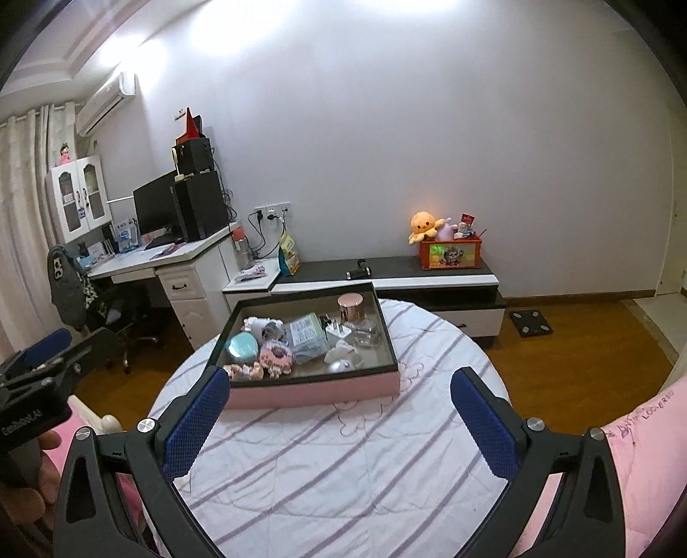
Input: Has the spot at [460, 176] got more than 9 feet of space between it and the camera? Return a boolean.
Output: false
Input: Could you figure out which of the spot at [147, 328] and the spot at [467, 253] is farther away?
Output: spot at [147, 328]
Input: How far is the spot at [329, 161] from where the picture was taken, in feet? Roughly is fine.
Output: 4
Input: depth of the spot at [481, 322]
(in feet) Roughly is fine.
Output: 4
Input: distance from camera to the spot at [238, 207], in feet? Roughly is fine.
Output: 5
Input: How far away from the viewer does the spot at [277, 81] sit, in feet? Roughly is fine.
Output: 4
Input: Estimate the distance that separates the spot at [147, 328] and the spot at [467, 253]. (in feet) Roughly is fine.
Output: 8
